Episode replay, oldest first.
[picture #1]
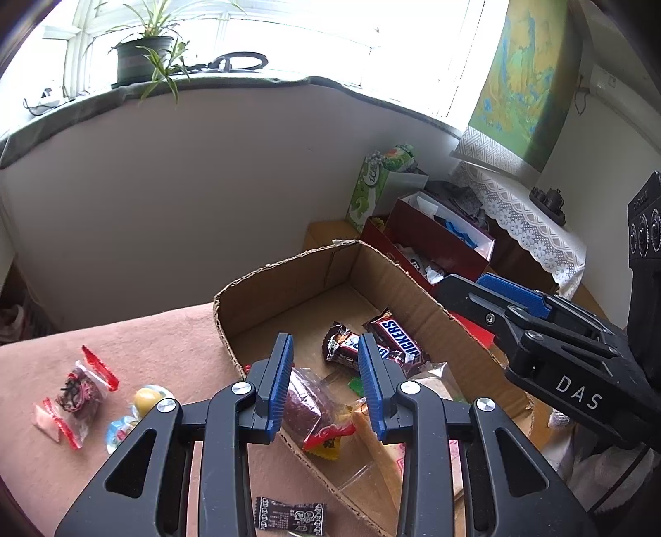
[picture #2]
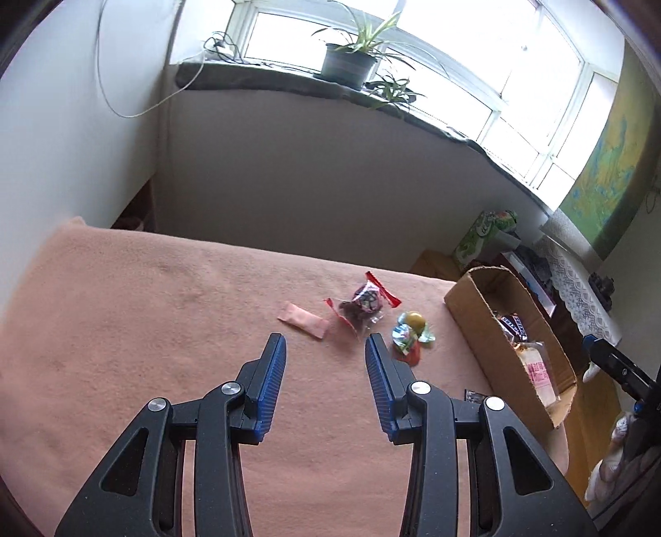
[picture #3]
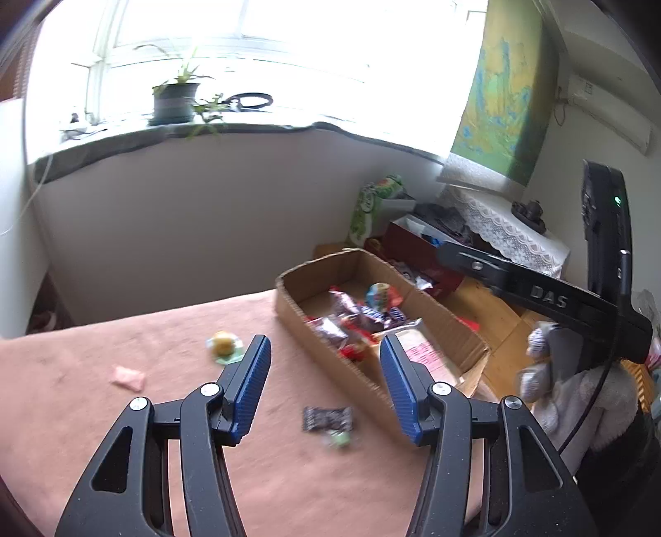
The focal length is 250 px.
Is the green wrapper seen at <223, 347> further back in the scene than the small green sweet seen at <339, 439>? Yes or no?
Yes.
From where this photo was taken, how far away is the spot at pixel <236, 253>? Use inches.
31.8 in.
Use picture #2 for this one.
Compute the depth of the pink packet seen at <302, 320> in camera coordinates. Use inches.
10.0 in.
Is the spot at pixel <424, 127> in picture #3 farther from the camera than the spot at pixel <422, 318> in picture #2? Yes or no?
Yes.
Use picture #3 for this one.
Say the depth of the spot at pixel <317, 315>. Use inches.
14.1 in.
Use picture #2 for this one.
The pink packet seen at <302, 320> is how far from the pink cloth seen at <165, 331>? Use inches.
5.4 in.
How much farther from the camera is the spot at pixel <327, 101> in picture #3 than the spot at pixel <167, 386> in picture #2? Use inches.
46.1 in.
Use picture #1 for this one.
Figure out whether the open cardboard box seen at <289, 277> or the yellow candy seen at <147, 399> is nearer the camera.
The yellow candy.
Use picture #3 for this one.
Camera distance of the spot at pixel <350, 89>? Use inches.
52.4 in.
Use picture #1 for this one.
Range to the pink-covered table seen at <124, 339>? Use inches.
7.2 in.
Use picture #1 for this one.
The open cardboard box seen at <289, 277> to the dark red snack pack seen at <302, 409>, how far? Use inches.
4.7 in.
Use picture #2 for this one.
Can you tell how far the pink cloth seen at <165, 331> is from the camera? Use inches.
7.7 in.
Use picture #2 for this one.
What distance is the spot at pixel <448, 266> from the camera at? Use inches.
36.7 in.
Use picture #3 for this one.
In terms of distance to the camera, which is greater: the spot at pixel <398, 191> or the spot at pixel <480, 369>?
The spot at pixel <398, 191>.
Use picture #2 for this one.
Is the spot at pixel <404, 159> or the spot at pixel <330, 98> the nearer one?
The spot at pixel <330, 98>.
